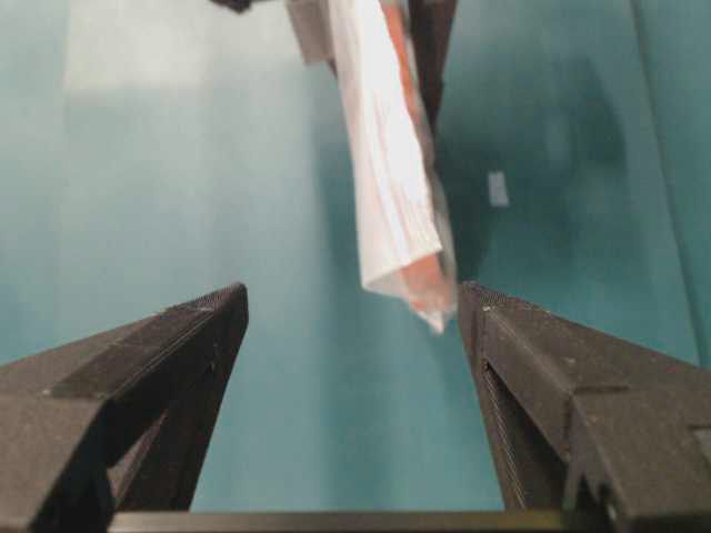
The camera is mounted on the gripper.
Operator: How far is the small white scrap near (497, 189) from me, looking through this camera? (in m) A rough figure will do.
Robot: approx. 0.39 meters
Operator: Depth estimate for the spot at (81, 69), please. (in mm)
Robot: approx. 453 millimeters
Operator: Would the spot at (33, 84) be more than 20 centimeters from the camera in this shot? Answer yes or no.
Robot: yes
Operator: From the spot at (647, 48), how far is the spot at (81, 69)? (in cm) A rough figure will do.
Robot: approx. 34 centimeters
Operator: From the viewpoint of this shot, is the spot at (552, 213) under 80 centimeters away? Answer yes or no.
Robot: yes
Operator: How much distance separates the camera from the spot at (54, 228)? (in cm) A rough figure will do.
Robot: approx. 43 centimeters
